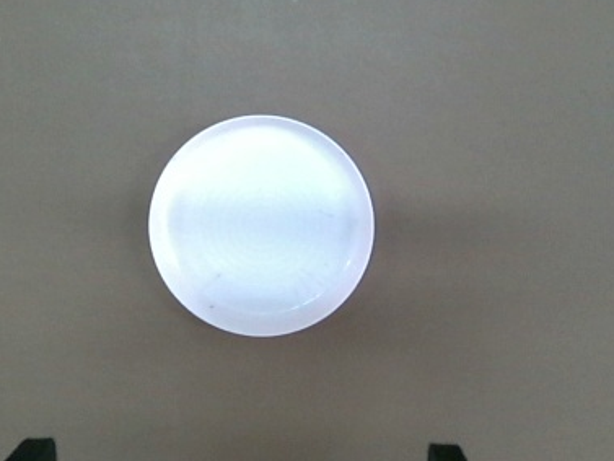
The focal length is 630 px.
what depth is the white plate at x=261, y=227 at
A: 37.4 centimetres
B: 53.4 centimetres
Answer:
B
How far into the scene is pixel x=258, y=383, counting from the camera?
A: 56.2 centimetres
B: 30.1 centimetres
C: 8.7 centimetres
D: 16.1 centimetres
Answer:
A
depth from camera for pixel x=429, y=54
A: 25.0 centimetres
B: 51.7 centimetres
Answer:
B
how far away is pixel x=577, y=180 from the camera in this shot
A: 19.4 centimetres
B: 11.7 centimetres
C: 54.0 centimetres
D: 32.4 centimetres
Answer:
C
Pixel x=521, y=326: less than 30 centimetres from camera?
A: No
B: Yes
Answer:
A
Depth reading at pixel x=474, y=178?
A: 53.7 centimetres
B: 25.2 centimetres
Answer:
A
